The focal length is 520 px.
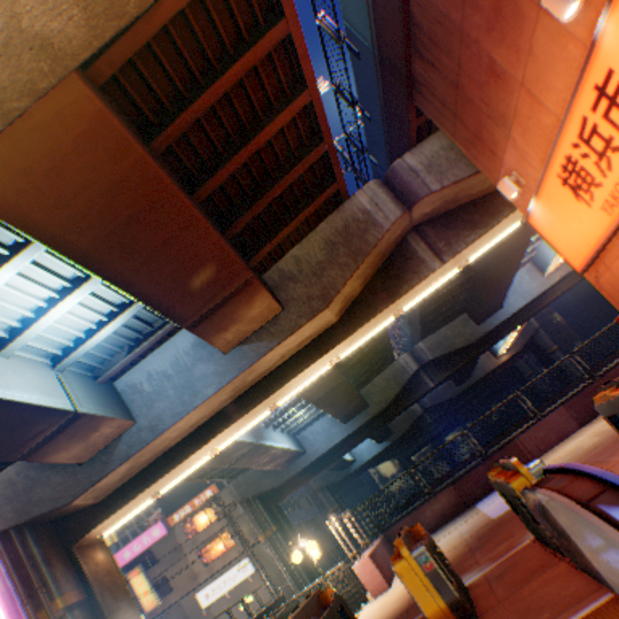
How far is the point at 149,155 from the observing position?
819cm

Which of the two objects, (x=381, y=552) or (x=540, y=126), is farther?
(x=381, y=552)

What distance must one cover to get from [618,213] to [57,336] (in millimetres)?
11803

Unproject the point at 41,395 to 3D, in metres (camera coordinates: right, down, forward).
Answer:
(-6.06, 1.98, 11.41)

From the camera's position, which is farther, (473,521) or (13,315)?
(473,521)

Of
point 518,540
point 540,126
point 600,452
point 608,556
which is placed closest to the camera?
point 608,556

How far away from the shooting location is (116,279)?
9606mm

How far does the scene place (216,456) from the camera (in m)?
22.8

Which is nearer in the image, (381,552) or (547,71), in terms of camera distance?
(547,71)

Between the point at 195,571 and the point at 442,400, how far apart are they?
107 feet

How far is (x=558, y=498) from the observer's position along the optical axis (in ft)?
12.5

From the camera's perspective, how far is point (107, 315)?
1293 cm

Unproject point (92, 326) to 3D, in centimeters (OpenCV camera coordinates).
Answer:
(-536, 48, 1273)

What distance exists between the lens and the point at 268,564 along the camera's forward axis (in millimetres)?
44559

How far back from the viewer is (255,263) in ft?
48.0

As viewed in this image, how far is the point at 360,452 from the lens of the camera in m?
59.4

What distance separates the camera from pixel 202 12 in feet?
29.3

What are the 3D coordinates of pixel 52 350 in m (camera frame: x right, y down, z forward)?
(-6.28, 1.05, 12.49)

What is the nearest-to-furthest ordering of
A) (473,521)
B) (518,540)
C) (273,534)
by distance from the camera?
(518,540) < (473,521) < (273,534)

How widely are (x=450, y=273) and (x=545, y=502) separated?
12.8 metres

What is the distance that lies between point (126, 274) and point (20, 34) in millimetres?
5089

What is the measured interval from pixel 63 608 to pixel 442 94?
16.8m

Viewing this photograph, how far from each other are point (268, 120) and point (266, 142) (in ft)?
1.42
